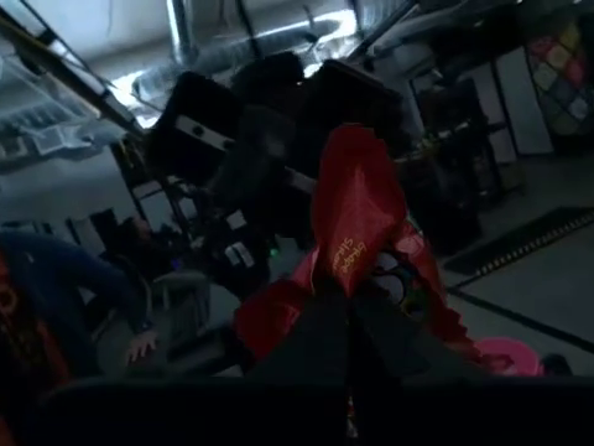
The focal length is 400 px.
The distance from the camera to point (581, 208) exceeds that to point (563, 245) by 2 ft.
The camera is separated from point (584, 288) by 8 ft.
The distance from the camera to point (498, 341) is 2 ft.
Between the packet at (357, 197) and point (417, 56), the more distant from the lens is point (417, 56).
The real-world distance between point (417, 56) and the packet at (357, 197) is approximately 18 ft.
